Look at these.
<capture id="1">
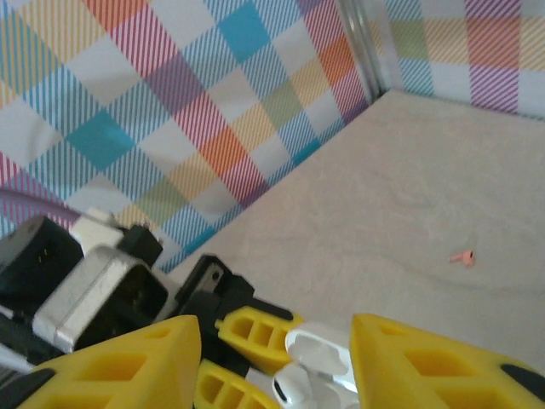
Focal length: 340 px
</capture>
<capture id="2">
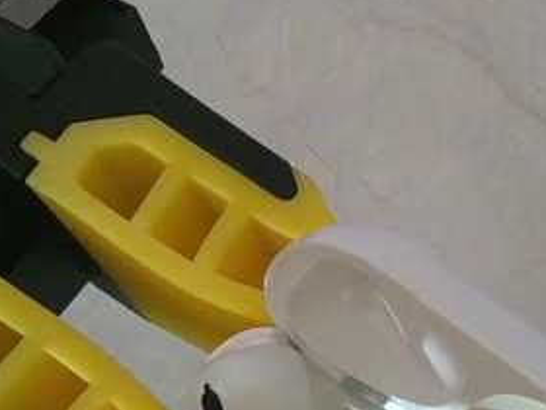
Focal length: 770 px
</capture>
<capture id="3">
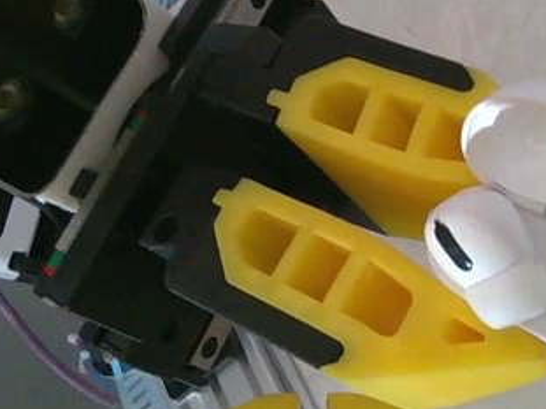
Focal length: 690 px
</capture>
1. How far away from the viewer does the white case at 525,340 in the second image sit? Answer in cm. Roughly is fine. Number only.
9
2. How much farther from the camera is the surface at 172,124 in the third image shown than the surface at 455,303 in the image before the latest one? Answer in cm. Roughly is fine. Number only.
5
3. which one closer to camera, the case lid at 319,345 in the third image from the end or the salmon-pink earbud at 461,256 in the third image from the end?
case lid
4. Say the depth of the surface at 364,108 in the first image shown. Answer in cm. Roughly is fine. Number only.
89
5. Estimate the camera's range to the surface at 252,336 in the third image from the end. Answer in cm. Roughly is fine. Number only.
16
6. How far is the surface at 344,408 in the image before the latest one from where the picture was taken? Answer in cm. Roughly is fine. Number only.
10
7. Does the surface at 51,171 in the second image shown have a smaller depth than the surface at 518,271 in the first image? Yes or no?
yes
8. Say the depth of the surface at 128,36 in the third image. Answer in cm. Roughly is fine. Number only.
12
